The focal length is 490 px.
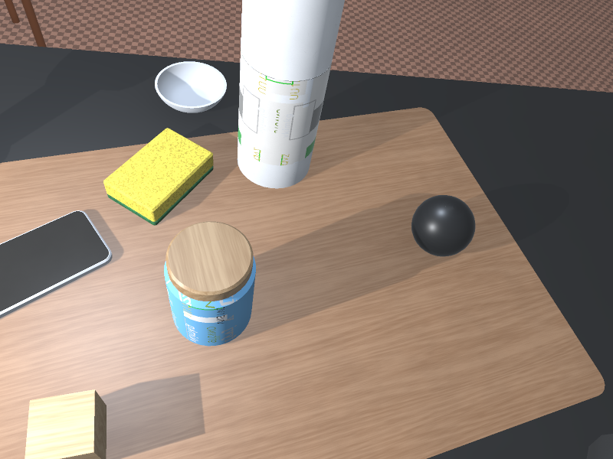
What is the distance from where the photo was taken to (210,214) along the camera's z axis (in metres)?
0.54

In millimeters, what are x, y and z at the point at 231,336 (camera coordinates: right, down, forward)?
(-68, 97, 448)

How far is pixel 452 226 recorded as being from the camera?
1.638 feet

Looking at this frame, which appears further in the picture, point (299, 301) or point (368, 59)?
point (368, 59)

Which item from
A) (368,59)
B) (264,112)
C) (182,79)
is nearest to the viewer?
(264,112)

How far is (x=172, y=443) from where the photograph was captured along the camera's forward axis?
1.333 ft

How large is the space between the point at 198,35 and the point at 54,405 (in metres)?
2.02

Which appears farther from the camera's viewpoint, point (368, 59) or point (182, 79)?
point (368, 59)

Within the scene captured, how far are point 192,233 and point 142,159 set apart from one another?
0.586 ft

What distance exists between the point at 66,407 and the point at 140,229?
0.653 ft

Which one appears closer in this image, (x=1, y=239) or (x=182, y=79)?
(x=1, y=239)

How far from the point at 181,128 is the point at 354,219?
24.1 centimetres

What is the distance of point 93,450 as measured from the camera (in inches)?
13.98

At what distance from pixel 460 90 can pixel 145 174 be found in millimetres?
469

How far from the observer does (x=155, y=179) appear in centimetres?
52.2

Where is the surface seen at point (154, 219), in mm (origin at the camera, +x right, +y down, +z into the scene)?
(-158, -11, 512)

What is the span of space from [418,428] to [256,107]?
1.102ft

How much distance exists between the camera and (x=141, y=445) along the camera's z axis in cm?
40.2

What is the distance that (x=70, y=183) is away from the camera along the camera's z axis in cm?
53.8

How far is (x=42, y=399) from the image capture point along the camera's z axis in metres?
0.37

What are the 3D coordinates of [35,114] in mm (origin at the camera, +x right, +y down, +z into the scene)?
(-323, -137, 587)

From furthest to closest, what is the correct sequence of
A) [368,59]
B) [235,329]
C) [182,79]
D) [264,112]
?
[368,59] → [182,79] → [264,112] → [235,329]

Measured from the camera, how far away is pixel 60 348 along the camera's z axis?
17.21 inches
